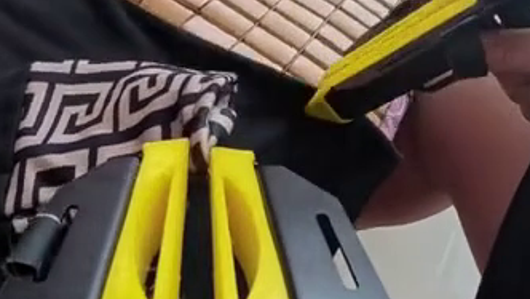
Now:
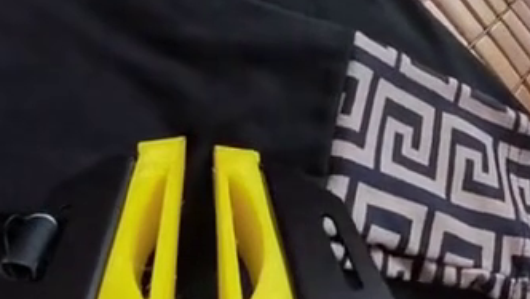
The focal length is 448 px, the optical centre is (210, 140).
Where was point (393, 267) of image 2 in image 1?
hidden
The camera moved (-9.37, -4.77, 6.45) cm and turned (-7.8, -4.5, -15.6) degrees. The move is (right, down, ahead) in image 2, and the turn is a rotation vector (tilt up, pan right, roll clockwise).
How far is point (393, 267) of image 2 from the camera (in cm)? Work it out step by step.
Match in image 1: hidden, so can't triangulate
Depth by eye ≈ 18.1 cm
